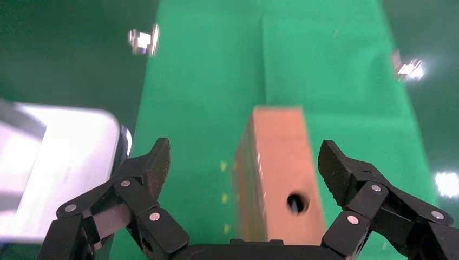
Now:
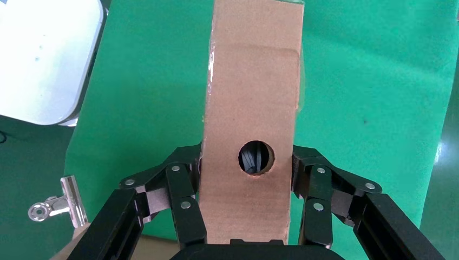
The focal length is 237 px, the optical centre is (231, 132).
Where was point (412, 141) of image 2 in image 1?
[405, 176]
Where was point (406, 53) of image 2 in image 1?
[369, 109]
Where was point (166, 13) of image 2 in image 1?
[179, 122]
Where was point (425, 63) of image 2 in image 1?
[386, 112]
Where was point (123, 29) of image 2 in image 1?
[147, 141]
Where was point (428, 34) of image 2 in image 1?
[379, 92]
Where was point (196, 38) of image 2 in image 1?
[204, 135]
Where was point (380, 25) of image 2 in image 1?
[341, 93]
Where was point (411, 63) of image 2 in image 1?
[376, 115]
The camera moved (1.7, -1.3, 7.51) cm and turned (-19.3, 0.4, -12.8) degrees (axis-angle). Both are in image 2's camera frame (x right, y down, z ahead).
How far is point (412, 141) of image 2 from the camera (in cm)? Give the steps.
Same point in image 1: (405, 176)
Lens distortion: small
With the camera's turn undone = (405, 176) rotated by (19.3, -0.4, 12.8) degrees = (392, 132)
Parallax in x = 392 - 412 = -20 px
Pixels from centre = 392 - 231 = 161 px
Depth = (focal length * move right - pixels from centre * move ahead) / parallax = (237 * 1.7 - 161 * 7.51) / (-20) = (402.9 - 1209.11) / (-20) = -806.21 / (-20) = 40.3 cm
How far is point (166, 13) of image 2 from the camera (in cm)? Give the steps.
Same point in image 1: (179, 122)
Lens distortion: small
With the camera's turn undone = (179, 122) rotated by (19.3, -0.4, 12.8) degrees = (186, 25)
Parallax in x = 186 - 166 = 20 px
Pixels from centre = 186 - 231 = -45 px
Depth = (focal length * move right - pixels from centre * move ahead) / parallax = (237 * 1.7 - (-45) * 7.51) / 20 = (402.9 - (-337.95)) / 20 = 740.85 / 20 = 37.0 cm
